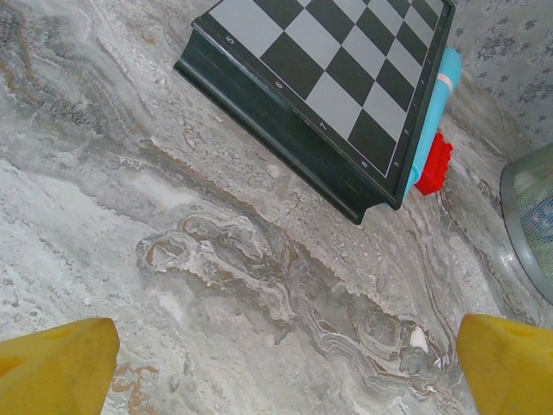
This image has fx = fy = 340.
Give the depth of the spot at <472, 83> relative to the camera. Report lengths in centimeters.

49 centimetres

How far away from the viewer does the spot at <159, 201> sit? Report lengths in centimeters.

19 centimetres

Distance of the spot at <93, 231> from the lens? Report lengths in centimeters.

17 centimetres

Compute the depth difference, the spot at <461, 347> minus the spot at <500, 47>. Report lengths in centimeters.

-41 centimetres

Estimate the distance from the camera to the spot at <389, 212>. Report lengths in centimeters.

30 centimetres

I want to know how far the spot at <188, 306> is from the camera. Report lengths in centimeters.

18 centimetres

